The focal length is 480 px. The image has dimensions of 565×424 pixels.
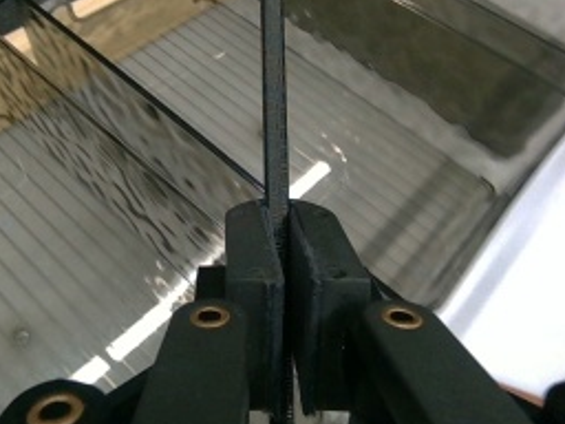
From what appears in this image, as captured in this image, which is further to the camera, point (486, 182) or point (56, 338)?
point (486, 182)

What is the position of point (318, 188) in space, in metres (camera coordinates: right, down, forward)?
(0.021, -0.014, 0.285)

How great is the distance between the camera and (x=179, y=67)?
0.32 m

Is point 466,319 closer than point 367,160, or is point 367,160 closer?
point 466,319

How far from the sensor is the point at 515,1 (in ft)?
1.32

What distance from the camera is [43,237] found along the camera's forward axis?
23.9 cm

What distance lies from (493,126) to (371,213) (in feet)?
0.28

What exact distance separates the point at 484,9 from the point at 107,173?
221mm

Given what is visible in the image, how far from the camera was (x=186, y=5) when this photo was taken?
0.35 m

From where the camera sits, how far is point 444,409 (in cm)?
5.5

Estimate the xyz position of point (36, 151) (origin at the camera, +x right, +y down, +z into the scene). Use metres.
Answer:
(-0.143, -0.035, 0.266)

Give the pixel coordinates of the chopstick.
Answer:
(274, 78)

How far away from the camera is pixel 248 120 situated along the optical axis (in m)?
0.30

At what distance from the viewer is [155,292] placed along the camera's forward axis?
235mm

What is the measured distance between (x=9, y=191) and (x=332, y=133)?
0.19 meters

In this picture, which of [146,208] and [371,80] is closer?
[146,208]

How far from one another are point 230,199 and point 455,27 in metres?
0.17

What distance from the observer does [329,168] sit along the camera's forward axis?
294 millimetres
